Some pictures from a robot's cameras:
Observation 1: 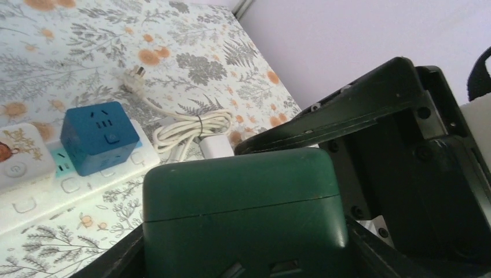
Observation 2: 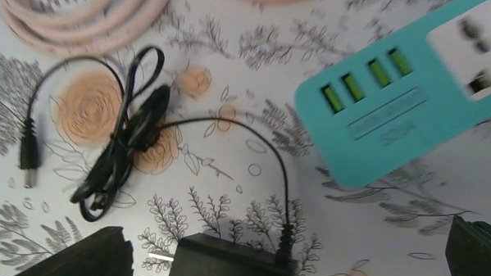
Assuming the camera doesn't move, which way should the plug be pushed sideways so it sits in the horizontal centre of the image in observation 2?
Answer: Right
